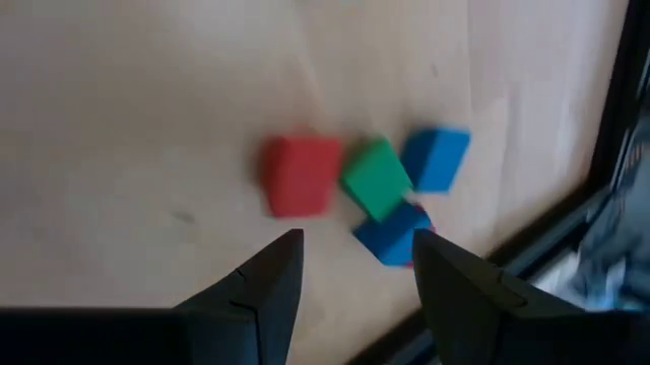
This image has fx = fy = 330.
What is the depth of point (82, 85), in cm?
11.4
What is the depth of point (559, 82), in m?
0.252
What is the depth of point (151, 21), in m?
0.116
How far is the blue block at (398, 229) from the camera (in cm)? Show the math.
Actual span ≈ 3.9 cm
Endpoints: (374, 254), (420, 209)
Span in pixels = sqrt((420 - 374)^2 + (254 - 209)^2) = 64 px
Distance from the camera = focal length * actual span / span in pixels = 330 * 3.9 / 64 = 20.1 cm
